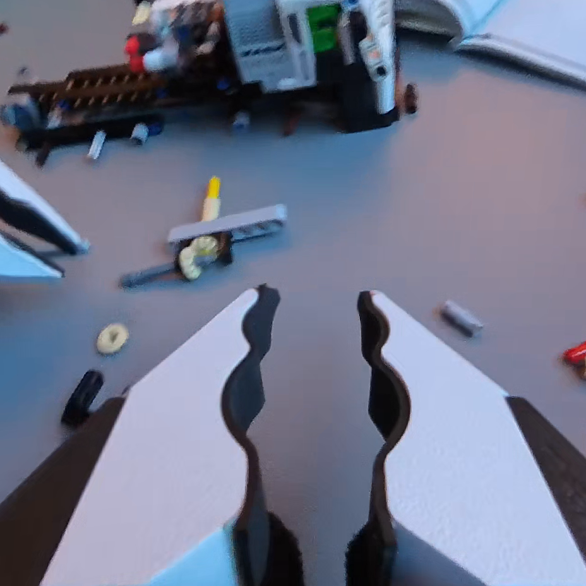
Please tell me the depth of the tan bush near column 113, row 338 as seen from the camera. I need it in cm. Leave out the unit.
21.8
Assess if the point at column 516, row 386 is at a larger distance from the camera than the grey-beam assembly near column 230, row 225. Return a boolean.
False
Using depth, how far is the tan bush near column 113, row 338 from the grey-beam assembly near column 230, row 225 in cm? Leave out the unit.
6.9
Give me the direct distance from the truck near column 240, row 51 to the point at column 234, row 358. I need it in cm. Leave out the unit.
16.8
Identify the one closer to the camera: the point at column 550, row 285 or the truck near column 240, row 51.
point at column 550, row 285
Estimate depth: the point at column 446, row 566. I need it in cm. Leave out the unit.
6.1
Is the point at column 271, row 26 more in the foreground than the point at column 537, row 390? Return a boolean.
False
